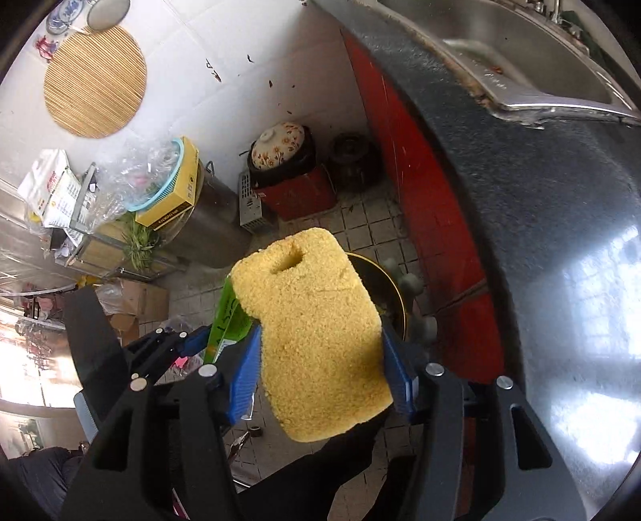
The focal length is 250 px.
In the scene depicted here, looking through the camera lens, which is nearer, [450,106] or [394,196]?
[450,106]

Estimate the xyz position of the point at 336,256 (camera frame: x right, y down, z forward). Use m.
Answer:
(0.008, -0.004, 0.130)

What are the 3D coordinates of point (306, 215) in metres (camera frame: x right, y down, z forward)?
(-0.069, -0.208, 1.046)

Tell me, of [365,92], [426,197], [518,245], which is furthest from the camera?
[365,92]

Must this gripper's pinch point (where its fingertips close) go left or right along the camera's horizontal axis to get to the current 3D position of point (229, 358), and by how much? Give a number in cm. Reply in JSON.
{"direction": "left", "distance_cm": 3.7}

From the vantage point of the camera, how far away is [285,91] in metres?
0.710

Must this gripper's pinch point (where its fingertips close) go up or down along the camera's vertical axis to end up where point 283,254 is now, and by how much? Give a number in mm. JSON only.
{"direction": "up", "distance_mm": 42}

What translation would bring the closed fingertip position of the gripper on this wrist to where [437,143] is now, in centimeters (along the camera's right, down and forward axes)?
(8.1, -12.2, 1.8)

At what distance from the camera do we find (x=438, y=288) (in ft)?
1.671

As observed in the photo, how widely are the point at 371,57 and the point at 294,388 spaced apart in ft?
1.008

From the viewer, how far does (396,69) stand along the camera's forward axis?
173 mm

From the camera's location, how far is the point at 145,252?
763 mm

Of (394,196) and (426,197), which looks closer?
(426,197)

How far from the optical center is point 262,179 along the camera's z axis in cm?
83.1

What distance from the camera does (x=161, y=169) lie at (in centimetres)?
63.5

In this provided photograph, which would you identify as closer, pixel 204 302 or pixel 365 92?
pixel 365 92

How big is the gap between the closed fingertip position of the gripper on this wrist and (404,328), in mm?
274

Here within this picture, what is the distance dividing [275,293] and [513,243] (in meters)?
0.137

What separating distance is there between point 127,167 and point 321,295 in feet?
2.814

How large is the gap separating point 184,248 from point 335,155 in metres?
0.689

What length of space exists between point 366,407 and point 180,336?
173mm

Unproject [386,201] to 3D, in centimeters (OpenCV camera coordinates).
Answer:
(26.1, -25.0, 96.0)

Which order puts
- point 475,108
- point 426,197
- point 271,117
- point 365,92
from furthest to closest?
point 271,117
point 365,92
point 426,197
point 475,108

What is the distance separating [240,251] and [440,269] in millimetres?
880

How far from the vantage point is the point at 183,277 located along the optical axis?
122.0 centimetres

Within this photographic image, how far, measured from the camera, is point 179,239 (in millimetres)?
811

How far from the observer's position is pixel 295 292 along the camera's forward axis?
121 mm
